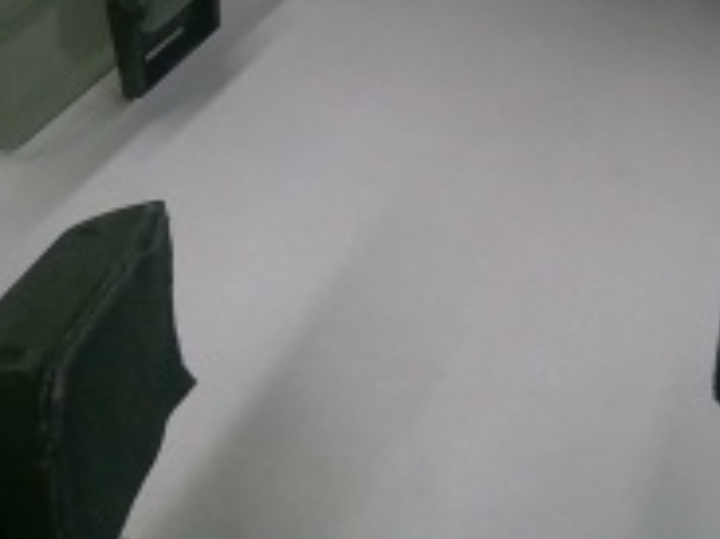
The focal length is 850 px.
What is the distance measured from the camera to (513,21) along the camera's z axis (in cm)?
20.5

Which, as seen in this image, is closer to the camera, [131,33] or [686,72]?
[131,33]

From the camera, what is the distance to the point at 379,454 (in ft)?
0.48

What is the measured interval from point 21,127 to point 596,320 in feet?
0.38

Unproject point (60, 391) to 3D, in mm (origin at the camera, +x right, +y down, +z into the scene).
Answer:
(-25, 10, 72)

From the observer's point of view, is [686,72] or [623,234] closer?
[623,234]

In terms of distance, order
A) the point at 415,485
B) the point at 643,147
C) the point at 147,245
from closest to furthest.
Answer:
the point at 147,245 → the point at 415,485 → the point at 643,147

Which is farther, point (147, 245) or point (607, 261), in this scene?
point (607, 261)

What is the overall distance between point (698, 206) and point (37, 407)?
15.7 cm

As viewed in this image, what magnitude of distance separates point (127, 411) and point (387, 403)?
7.0cm

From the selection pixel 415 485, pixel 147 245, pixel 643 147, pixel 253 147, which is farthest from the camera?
pixel 643 147

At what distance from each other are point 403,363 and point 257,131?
0.187ft

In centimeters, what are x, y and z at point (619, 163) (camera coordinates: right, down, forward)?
(5.8, -2.4, 18.9)

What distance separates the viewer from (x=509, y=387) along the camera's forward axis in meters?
0.16

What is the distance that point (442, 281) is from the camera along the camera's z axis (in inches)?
6.52

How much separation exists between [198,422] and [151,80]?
0.07 m

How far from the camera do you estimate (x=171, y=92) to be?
175 millimetres

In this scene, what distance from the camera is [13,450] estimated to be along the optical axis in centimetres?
7.1

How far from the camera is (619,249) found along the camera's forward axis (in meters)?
0.18

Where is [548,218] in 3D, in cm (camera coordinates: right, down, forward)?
(3.9, -1.1, 17.8)

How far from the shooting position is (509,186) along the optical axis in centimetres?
18.0

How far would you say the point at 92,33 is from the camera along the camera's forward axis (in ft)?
0.50

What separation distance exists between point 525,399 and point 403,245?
0.04 metres
